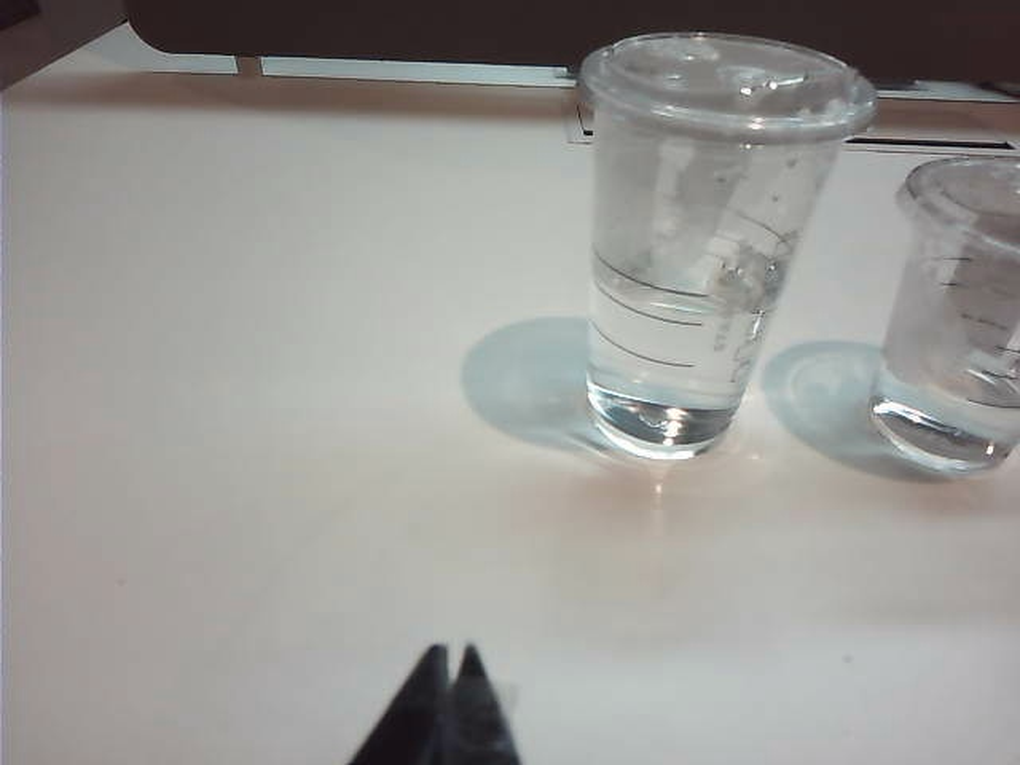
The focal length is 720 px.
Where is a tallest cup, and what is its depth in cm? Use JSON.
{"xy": [713, 257], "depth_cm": 24.3}
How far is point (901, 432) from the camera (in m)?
0.31
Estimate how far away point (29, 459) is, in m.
0.29
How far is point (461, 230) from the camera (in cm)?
46.9
